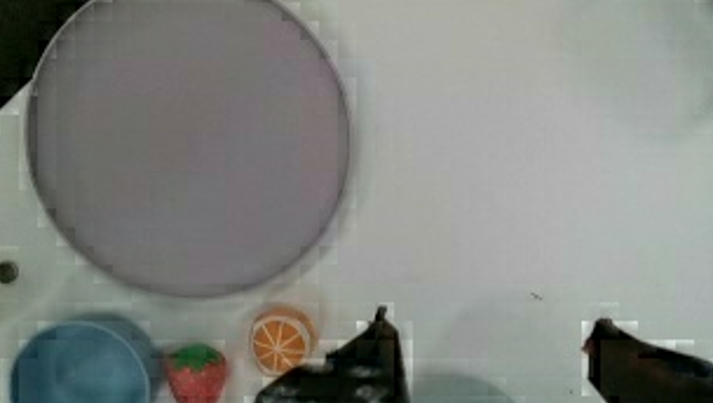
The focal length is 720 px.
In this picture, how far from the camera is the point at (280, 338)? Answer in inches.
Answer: 22.4 inches
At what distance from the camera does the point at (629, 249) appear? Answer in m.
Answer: 0.585 meters
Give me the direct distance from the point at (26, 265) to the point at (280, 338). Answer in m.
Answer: 0.208 meters
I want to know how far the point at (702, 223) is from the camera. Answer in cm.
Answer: 58.8 centimeters
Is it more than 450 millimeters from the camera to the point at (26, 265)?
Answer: Yes
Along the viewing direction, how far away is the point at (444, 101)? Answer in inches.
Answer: 23.1 inches
